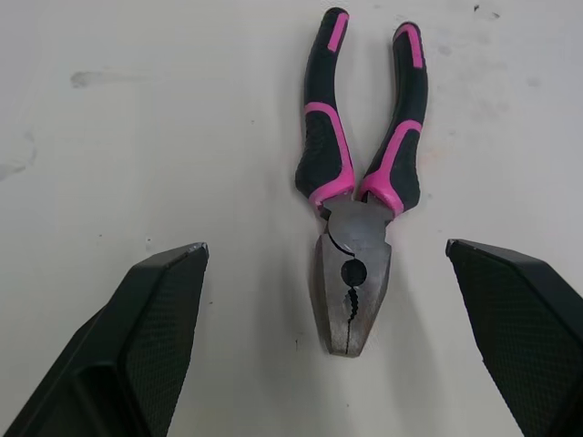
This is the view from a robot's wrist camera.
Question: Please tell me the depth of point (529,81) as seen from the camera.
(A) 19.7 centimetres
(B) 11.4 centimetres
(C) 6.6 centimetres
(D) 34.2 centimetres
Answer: A

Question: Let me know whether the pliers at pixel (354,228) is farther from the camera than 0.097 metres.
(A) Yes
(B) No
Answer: A

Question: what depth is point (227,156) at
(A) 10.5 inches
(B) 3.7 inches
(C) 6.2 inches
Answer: C

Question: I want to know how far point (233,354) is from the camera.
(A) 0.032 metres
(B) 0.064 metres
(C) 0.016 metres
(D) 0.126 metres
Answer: D

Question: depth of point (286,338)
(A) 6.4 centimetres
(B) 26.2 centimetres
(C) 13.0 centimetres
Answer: C

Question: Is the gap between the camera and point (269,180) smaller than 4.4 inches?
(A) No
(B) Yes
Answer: A

